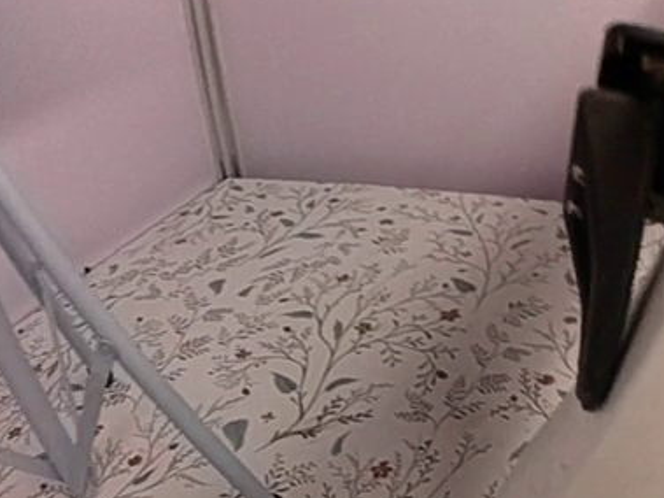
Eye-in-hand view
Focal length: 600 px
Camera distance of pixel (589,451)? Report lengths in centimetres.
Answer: 13.3 centimetres
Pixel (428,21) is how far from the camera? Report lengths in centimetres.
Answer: 71.2 centimetres
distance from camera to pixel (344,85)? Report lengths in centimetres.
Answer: 81.1 centimetres
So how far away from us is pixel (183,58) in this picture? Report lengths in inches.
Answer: 33.7 inches
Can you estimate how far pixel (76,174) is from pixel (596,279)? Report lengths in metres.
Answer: 0.704 metres
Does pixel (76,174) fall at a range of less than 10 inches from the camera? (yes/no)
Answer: no
